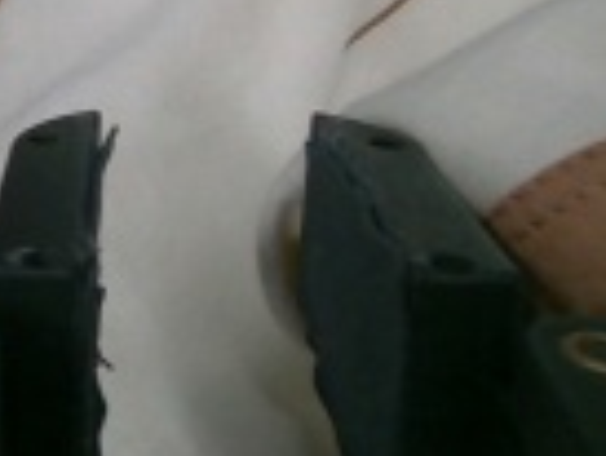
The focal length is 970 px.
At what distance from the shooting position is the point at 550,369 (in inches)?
2.83

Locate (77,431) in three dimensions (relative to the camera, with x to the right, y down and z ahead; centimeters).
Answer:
(-1.8, 1.6, 7.6)

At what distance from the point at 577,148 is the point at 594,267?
0.036 feet

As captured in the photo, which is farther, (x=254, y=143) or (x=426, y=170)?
(x=254, y=143)

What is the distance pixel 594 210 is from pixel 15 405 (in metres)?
0.053

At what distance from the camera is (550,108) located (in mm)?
96

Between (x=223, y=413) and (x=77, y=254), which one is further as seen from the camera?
(x=223, y=413)

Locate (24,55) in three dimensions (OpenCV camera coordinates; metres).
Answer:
(-0.048, -0.029, 0.158)

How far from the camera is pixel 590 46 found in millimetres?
95

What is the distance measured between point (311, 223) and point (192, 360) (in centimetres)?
4.4

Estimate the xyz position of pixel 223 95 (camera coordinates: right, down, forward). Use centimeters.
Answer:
(-1.3, -2.1, 15.1)

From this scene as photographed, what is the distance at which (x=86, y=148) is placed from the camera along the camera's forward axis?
0.304ft

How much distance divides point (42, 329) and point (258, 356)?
6.6cm

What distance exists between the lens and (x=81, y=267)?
7.4cm

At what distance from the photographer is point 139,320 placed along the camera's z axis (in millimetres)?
139

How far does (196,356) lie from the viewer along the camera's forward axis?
0.137m

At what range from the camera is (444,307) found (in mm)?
76

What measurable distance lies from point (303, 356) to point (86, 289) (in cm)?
6.5

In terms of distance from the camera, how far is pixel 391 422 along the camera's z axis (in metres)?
0.079

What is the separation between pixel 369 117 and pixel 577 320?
39 millimetres
